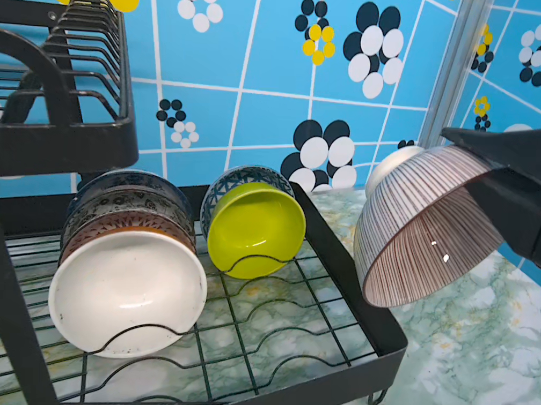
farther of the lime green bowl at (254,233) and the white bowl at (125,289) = lime green bowl
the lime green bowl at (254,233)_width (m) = 0.11
